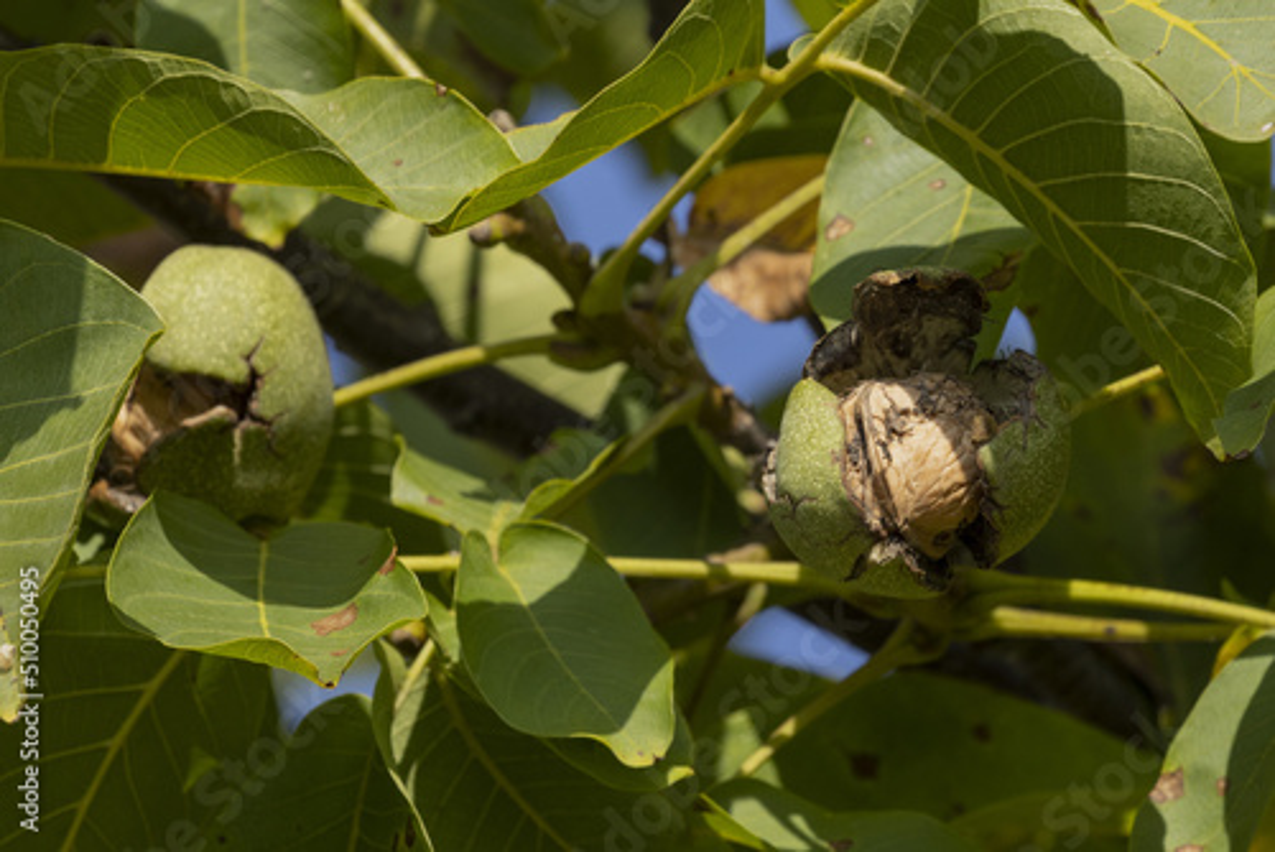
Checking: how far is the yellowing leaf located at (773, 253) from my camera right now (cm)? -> 48.7 cm
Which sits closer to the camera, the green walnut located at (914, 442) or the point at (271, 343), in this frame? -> the green walnut located at (914, 442)
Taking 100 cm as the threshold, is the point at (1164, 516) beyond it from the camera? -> no
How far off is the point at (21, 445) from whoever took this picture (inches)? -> 13.5 in
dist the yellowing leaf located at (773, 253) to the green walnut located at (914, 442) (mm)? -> 152 mm
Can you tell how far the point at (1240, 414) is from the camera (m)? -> 0.348 m
